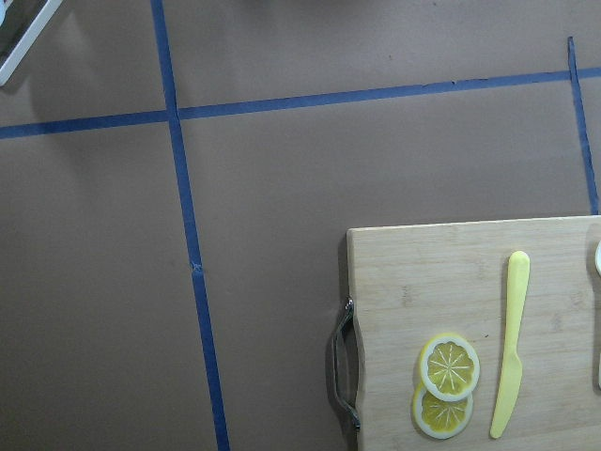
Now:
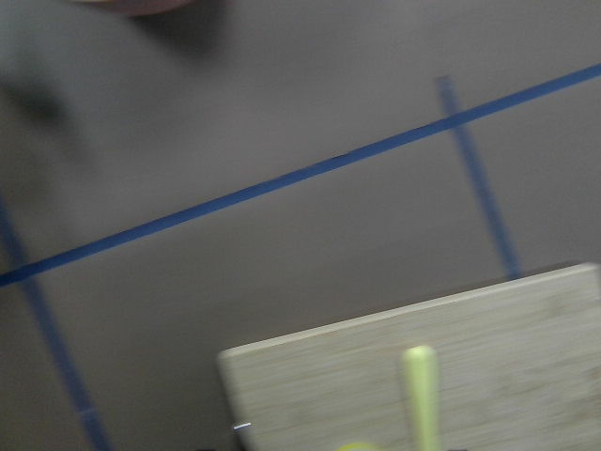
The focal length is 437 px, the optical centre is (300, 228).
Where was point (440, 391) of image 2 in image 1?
[530, 297]
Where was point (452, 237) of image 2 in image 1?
[555, 169]
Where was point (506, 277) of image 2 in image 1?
[590, 212]
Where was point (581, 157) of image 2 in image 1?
out of view
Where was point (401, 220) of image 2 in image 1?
[518, 145]
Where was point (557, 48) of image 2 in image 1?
out of view
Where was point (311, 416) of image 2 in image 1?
[418, 300]
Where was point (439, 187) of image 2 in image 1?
[551, 124]
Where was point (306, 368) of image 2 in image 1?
[422, 255]
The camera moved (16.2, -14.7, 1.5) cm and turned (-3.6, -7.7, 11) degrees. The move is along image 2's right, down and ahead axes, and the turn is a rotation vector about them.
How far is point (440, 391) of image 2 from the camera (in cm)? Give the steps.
Same point in image 1: (530, 297)
Lens distortion: small
Without the rotation = (530, 297) rotated by (3.6, 7.7, -11) degrees = (617, 219)
Disparity in x = 617 - 440 = 177 px
Pixels from centre = 617 - 300 = 317 px
Depth = (focal length * move right - pixels from centre * move ahead) / disparity = (437 * 16.2 - 317 * 1.5) / 177 = (7079.4 - 475.5) / 177 = 6603.9 / 177 = 37.3 cm
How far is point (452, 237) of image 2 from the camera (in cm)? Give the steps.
Same point in image 1: (555, 169)
Lens distortion: small
Without the rotation = (555, 169) rotated by (3.6, 7.7, -11) degrees = (624, 75)
Disparity in x = 624 - 452 = 172 px
Pixels from centre = 624 - 300 = 324 px
Depth = (focal length * move right - pixels from centre * move ahead) / disparity = (437 * 16.2 - 324 * 1.5) / 172 = (7079.4 - 486) / 172 = 6593.4 / 172 = 38.3 cm
